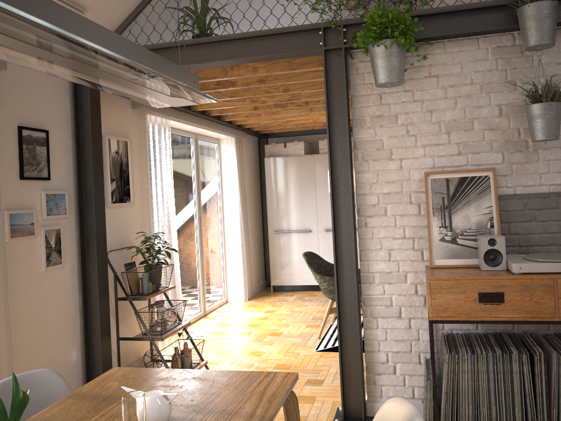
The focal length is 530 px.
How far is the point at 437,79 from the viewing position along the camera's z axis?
3.20m

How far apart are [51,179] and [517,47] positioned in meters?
3.10

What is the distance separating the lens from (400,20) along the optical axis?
299 cm

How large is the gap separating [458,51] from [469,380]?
6.28 feet

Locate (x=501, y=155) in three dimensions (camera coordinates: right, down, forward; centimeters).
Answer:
(133, -33, 313)

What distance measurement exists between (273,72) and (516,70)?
1737 millimetres

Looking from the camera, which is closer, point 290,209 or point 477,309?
point 477,309

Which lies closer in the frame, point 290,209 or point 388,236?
point 388,236

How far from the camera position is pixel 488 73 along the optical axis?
3.13 metres

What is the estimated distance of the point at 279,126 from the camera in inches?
291

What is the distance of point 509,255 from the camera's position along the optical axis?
3082 mm

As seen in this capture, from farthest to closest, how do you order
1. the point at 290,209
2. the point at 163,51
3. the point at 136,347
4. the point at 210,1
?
the point at 290,209 > the point at 136,347 > the point at 210,1 > the point at 163,51

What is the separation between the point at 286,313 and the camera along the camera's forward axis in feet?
21.2

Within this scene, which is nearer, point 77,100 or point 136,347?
point 77,100

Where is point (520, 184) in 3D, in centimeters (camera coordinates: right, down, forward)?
(143, -15, 311)

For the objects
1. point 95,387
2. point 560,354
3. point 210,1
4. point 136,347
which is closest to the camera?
point 95,387

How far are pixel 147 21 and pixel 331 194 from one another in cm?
180

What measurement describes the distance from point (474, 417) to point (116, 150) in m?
3.21

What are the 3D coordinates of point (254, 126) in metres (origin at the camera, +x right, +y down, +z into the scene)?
(-0.36, -1.14, 7.08)

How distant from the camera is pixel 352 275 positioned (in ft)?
11.0

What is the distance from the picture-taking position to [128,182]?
447cm

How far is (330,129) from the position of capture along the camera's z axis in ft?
11.0

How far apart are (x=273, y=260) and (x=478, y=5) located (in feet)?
17.5
